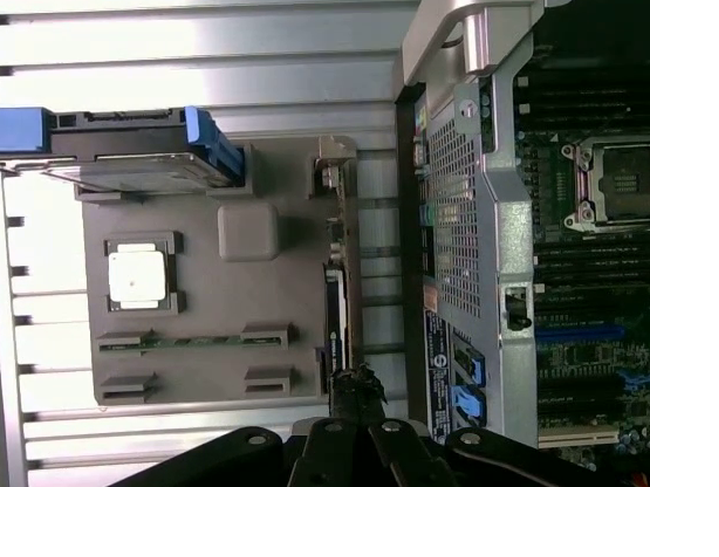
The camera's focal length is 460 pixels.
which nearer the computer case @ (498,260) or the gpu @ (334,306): The computer case
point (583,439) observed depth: 13.8 inches
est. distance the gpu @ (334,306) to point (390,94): 7.2 inches
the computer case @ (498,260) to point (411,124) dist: 7.0 inches
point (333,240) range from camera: 12.1 inches
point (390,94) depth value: 14.7 inches
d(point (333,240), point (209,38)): 7.9 inches
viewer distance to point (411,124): 14.0 inches
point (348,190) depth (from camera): 14.6 inches
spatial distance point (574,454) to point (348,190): 11.0 inches
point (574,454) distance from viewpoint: 14.2 inches
